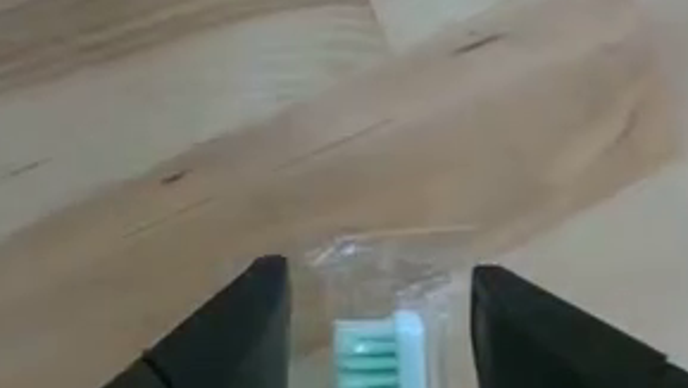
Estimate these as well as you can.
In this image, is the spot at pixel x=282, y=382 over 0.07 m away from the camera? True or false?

True.

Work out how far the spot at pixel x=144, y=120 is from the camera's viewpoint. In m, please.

0.130 m.

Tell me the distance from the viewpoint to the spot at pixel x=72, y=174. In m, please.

0.129 m.

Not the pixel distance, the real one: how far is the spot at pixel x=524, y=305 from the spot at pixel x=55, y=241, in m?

0.080 m.

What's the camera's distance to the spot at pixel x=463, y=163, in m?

0.146 m.

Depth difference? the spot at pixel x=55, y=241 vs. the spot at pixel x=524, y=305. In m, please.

0.037 m.

